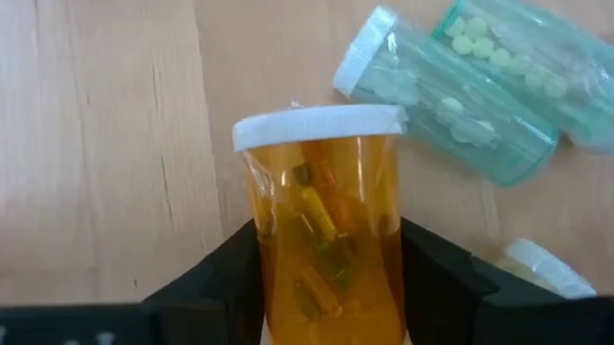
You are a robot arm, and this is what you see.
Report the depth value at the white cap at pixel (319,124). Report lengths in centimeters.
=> 7.3
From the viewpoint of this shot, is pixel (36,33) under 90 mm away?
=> No.
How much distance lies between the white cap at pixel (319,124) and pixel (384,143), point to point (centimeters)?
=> 1.6
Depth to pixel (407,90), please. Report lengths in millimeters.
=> 98
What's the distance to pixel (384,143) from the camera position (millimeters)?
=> 78
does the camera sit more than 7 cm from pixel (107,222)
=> Yes.
